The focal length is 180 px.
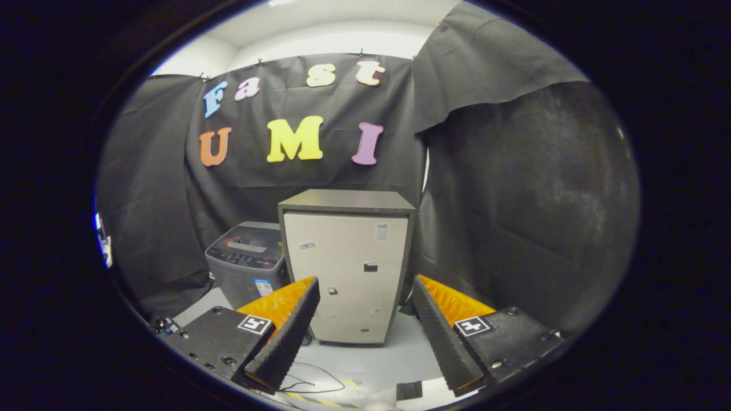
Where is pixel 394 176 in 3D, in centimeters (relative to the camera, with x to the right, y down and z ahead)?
(14.8, -21.6, 111.1)

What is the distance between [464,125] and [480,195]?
0.347 metres

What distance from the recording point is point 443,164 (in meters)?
0.873

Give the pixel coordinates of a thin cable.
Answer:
(342, 387)

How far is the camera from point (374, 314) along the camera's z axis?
67.3 cm

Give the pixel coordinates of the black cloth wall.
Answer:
(514,200)

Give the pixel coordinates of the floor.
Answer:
(371, 359)

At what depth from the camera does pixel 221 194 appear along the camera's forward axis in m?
0.994

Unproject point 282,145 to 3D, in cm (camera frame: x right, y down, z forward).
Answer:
(-54.6, -43.6, 98.6)

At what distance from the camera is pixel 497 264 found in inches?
20.16

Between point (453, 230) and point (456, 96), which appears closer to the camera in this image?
point (456, 96)

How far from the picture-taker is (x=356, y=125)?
3.357 feet

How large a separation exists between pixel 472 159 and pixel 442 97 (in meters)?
0.370

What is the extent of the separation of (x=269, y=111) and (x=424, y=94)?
3.158ft

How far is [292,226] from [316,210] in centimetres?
10.0

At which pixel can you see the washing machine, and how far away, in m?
[246,265], 0.512 m

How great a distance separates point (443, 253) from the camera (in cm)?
90.2

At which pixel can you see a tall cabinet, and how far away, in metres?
(345, 268), 0.577 metres

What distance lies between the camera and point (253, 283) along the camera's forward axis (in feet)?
1.685

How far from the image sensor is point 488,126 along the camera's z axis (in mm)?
484

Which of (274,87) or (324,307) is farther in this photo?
(274,87)

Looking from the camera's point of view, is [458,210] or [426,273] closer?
[458,210]
